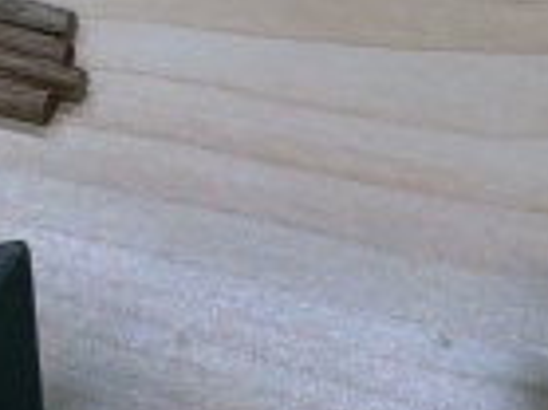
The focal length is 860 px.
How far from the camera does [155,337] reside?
0.355 feet

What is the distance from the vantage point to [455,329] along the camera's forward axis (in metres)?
0.11

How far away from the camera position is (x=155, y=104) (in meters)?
0.13

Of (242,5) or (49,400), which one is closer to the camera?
(49,400)

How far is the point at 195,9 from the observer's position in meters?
0.14

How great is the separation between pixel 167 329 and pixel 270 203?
2.3cm

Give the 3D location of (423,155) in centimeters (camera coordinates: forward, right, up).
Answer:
(12.5, 2.1, 0.7)

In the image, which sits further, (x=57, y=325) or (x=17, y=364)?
(x=57, y=325)

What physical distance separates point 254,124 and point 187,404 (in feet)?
0.14

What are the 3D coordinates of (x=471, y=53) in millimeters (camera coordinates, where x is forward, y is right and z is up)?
(136, 30, 23)

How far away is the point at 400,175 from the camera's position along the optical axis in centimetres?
12.3

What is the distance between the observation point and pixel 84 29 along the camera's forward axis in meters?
0.14

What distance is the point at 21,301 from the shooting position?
3.31 inches

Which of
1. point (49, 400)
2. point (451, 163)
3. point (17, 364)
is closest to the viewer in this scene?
point (17, 364)

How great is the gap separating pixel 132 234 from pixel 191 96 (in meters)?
0.03

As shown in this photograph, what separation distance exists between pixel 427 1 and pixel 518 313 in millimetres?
56

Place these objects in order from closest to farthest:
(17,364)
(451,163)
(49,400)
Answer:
(17,364) < (49,400) < (451,163)

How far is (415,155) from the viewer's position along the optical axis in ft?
0.41

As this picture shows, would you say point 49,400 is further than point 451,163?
No

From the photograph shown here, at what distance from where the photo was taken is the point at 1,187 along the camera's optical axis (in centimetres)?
12.0

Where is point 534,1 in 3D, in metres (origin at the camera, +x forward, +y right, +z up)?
(0.142, 0.042, 0.032)

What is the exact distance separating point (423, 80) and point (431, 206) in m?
0.02

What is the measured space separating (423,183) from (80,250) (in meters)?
0.05
